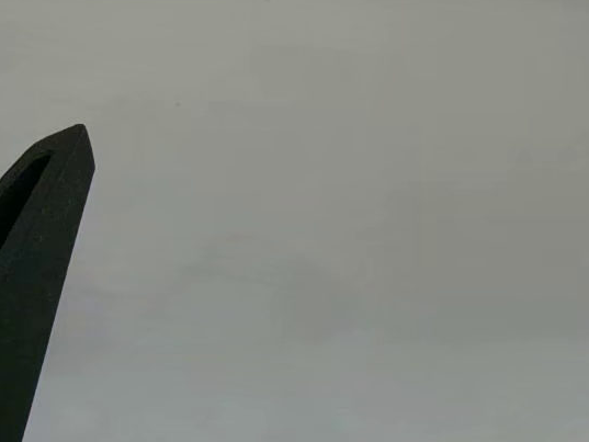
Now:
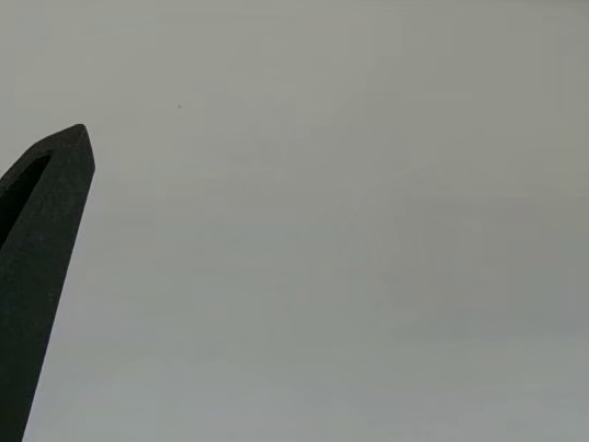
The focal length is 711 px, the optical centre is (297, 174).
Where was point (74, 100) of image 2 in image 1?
[72, 99]
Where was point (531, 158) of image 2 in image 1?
[531, 156]
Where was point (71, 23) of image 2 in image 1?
[69, 21]
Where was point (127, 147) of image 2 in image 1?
[126, 146]
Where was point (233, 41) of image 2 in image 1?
[231, 39]
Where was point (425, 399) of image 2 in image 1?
[424, 400]
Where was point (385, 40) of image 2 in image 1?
[384, 37]
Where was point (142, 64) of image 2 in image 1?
[140, 62]
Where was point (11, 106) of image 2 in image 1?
[9, 106]
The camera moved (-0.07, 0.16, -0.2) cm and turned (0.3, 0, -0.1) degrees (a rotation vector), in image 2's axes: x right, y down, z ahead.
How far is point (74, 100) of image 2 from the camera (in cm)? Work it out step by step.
Match in image 1: (72, 99)
Lens distortion: small
With the camera's turn undone = (72, 99) rotated by (-0.3, 0, 0.1) degrees = (72, 102)
Shift in x = 72 - 74 = -2 px, too small to triangulate
Depth by eye ~ 53.0 cm
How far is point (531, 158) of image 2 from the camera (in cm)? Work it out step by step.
Match in image 1: (531, 156)
Lens distortion: small
With the camera's turn undone = (531, 156) rotated by (-0.3, 0, 0.1) degrees = (531, 160)
Shift in y = 160 - 158 = 2 px, too small to triangulate
Depth by eye ~ 48.3 cm
